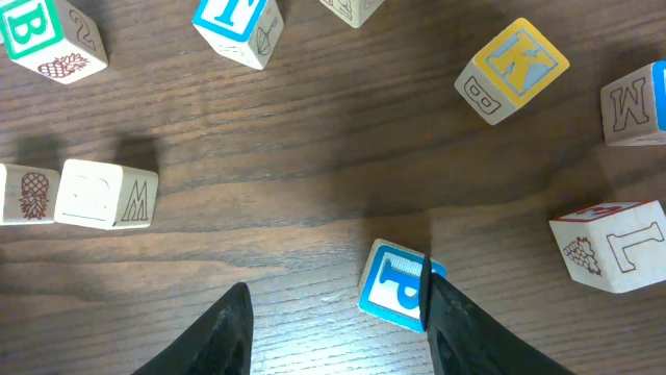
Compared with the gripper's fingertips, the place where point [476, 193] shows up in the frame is higher.
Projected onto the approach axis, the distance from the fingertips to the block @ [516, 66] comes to 3 inches.
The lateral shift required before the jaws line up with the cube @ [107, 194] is 4 inches left.
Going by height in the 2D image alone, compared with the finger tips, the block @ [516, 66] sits higher.
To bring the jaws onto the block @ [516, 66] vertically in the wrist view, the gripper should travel 2 inches up.
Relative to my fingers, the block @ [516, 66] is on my right.
